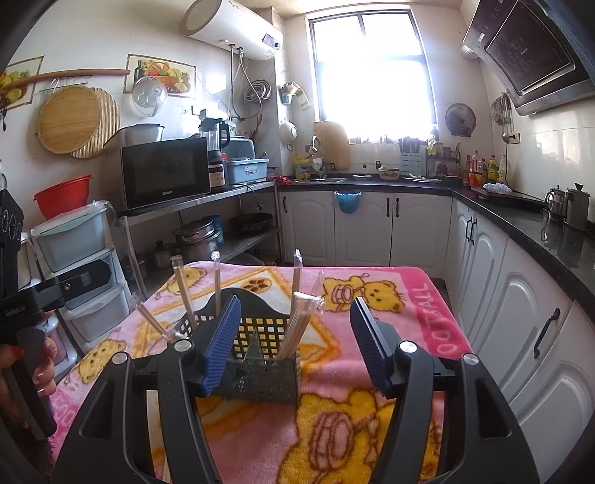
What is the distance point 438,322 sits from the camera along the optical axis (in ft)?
1.261

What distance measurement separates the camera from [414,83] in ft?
4.876

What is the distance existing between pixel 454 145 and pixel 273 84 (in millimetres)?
1639

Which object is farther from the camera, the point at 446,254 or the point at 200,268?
the point at 446,254

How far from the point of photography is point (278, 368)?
24.4cm

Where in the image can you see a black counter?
[520,216]

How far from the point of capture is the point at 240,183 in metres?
1.396

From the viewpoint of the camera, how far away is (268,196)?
67.03 inches

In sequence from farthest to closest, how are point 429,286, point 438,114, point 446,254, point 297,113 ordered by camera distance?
1. point 297,113
2. point 438,114
3. point 446,254
4. point 429,286

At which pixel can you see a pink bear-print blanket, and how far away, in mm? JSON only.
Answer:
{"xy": [416, 316], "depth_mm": 420}

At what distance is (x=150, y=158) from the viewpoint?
2.396 feet

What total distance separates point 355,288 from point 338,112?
1925 mm

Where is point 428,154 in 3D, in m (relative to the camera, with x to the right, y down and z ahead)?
(1.084, -0.732, 1.516)

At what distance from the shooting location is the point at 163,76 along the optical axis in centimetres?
97.6

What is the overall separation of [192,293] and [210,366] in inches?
23.27

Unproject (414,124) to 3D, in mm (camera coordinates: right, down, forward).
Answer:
(1060, -1074, 1628)

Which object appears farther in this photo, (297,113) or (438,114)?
(297,113)

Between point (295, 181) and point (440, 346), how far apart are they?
1.497 meters

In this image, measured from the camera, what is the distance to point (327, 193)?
153.9 cm
